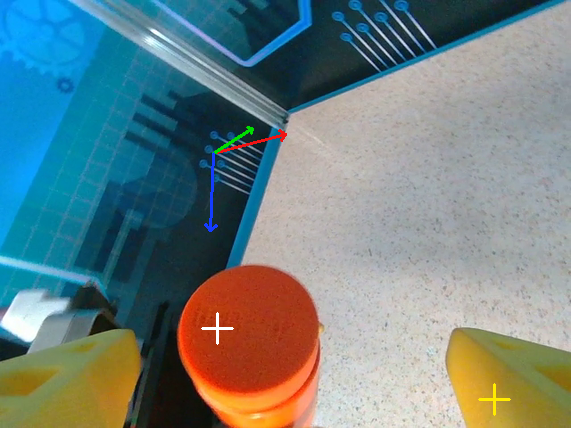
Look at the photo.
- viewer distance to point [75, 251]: 647 mm
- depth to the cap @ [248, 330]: 124 mm
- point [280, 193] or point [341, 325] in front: point [341, 325]
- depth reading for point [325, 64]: 674 mm
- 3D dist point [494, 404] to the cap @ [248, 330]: 77 mm
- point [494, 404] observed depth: 74 mm
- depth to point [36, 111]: 618 mm
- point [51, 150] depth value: 629 mm
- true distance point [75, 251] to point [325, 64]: 592 mm
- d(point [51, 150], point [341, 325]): 591 mm
